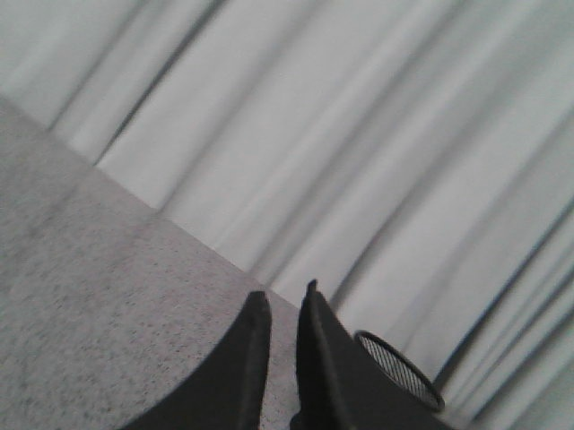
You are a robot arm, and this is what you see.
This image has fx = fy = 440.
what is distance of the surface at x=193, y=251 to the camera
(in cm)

60.0 cm

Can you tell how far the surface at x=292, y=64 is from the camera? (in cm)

61.6 cm

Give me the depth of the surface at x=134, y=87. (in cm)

57.6 cm

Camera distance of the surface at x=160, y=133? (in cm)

59.6 cm

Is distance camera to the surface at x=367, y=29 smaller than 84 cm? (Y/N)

Y

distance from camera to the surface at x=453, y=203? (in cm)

66.7 cm

